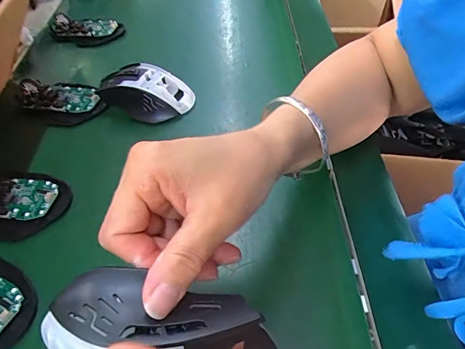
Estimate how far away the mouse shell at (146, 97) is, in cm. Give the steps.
Opposite edges: (111, 73), (184, 114)
True size ≈ 9.8 cm
Size in the image = sqrt((184 - 111)^2 + (114 - 73)^2) = 84 px
Focal length ≈ 370 px
Depth = focal length * true size / size in the image = 370 * 9.8 / 84 = 43.2 cm
